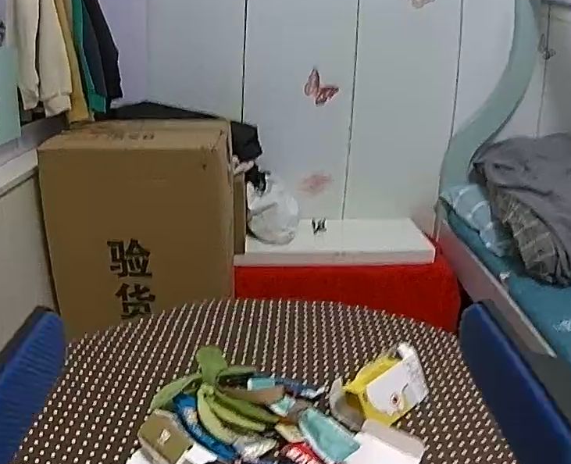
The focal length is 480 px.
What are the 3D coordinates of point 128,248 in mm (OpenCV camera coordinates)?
(-370, 45, 1096)

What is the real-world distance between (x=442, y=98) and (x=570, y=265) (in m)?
0.819

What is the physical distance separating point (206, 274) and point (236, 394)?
71.6cm

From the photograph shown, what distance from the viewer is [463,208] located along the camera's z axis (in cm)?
169.2

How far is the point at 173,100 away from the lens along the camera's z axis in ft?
5.451

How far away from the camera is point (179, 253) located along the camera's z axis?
3.643 ft

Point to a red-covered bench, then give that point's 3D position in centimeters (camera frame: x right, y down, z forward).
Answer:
(344, 284), at (19.1, 17.4, 155.8)

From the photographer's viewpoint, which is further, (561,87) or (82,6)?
(561,87)

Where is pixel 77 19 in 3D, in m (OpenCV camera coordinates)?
(-0.575, -0.576, 1.142)

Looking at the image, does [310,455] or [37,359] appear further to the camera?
[310,455]

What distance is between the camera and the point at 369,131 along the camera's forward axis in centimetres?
174.2

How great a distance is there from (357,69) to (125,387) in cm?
145.6

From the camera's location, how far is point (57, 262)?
1.106 m

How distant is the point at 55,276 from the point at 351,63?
48.02 inches

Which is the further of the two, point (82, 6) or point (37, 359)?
point (82, 6)

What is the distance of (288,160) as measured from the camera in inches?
69.81

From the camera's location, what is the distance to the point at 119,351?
0.545 metres

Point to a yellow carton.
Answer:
[379,384]

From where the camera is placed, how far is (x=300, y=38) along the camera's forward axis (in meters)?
1.605

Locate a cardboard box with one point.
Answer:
(140, 220)
